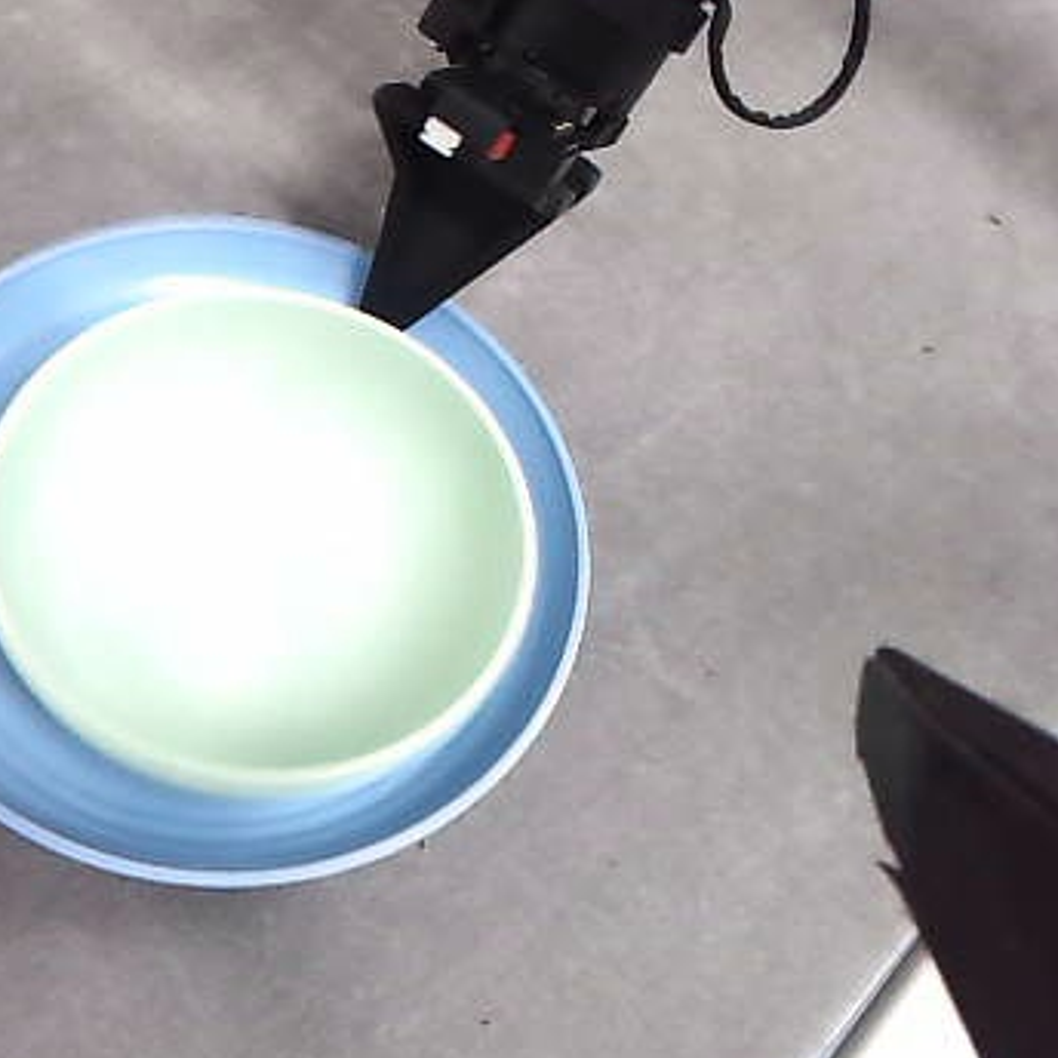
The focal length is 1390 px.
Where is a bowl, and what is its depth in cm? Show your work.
Location: (253, 530)
Opposite edges: (191, 295), (314, 787)
Apparent span = sqrt((314 - 191)^2 + (787 - 295)^2) = 507 px
Physical span: about 13.3 cm
Depth = focal length * physical span / apparent span = 1390 * 13.3 / 507 = 36.5 cm
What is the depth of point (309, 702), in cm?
36.5
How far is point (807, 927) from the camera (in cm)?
36.4
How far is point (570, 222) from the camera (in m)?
0.496
